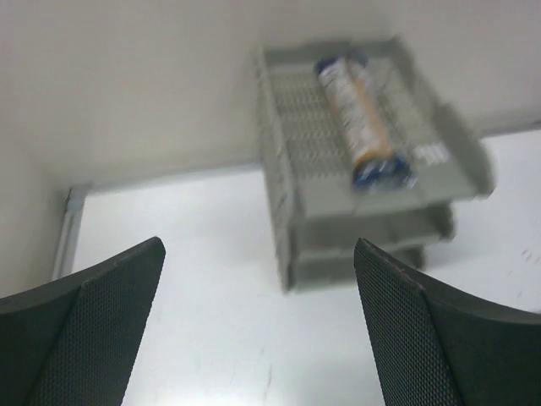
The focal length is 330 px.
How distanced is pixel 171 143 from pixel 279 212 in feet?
1.048

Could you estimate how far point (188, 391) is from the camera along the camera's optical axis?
0.465 metres

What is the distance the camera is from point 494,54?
0.618 metres

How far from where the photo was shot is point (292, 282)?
548 millimetres

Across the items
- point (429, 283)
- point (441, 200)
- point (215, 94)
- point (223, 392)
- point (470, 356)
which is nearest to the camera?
point (470, 356)

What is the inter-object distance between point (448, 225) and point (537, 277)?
239 mm

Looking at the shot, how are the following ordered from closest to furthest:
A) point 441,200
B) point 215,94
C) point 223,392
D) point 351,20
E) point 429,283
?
point 429,283, point 441,200, point 223,392, point 351,20, point 215,94

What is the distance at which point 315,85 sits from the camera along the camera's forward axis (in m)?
0.514

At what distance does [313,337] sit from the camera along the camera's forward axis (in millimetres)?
505

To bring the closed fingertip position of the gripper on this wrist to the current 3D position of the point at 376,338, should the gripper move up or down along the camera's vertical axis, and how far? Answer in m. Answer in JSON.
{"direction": "down", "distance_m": 0.029}

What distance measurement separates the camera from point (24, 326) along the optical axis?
6.5cm

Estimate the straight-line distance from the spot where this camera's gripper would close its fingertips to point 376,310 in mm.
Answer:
59

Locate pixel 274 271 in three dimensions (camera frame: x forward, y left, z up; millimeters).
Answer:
(568, -6, -112)

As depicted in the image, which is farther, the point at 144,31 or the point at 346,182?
the point at 144,31

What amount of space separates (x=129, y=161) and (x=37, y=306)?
0.666 metres

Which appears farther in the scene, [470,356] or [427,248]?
[427,248]

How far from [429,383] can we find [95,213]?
0.685 m

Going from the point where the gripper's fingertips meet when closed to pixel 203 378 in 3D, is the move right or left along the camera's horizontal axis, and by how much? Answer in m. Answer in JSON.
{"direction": "left", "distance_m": 0.091}

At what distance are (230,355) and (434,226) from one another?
1.156 ft

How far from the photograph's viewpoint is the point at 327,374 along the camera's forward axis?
1.558 feet

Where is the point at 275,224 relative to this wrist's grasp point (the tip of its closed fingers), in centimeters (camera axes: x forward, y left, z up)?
(47.3, -1.5, -1.8)

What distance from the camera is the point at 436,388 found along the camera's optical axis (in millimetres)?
75

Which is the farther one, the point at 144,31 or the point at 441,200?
the point at 144,31

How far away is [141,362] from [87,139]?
0.409 metres

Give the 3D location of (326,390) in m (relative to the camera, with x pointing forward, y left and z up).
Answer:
(0.463, -0.079, -0.259)

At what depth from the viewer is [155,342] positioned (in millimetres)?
504

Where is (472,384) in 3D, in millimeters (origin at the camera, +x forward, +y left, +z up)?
(64, -40, -35)
